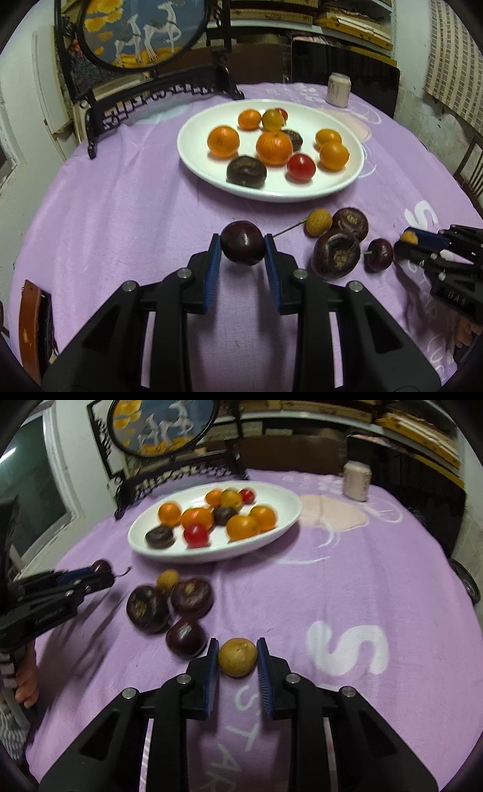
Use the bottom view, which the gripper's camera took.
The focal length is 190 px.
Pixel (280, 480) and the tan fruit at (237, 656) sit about 48 cm from each other.
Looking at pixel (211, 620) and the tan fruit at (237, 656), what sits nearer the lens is the tan fruit at (237, 656).
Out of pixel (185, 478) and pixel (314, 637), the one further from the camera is pixel (185, 478).
